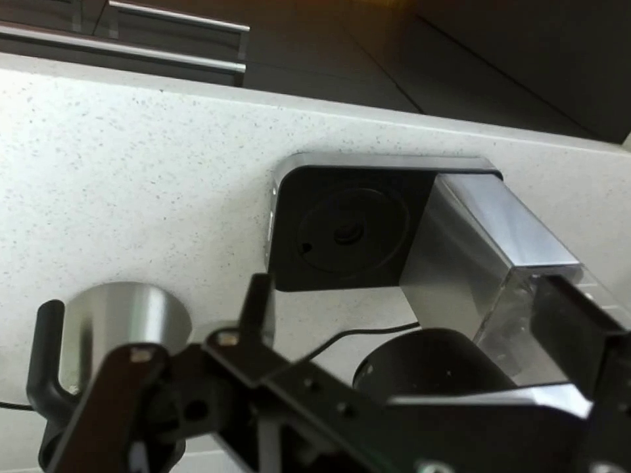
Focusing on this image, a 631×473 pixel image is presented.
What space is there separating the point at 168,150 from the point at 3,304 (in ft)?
0.85

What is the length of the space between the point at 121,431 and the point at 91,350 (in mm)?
422

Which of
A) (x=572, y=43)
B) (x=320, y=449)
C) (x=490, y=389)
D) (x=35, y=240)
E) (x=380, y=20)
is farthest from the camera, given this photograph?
(x=380, y=20)

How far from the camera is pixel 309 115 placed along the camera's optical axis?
0.47m

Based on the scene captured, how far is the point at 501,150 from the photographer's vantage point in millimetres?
549

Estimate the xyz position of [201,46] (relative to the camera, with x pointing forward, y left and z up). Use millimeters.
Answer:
(612, 145, 241)

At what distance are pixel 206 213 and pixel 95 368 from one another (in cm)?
18.2

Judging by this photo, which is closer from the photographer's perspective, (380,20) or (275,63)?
(275,63)

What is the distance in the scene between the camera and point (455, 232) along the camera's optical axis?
475mm

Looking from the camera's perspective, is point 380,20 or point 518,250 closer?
point 518,250

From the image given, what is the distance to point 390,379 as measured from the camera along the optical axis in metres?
0.33

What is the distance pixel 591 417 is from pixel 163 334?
1.594ft

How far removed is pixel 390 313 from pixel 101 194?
0.41 metres

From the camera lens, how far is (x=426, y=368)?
1.044 feet

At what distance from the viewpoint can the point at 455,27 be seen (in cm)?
106.7

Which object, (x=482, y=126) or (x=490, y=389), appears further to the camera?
(x=482, y=126)

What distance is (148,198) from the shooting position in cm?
47.9

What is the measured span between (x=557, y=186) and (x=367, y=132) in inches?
10.93

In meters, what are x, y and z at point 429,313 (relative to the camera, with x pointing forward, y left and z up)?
(0.524, -0.124, -0.083)

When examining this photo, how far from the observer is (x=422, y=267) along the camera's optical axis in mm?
540

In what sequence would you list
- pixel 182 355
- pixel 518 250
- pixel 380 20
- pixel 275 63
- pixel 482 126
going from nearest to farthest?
pixel 182 355, pixel 518 250, pixel 482 126, pixel 275 63, pixel 380 20

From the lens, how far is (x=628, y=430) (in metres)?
0.08

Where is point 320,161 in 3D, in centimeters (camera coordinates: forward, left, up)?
(47.0, -0.5, 7.3)
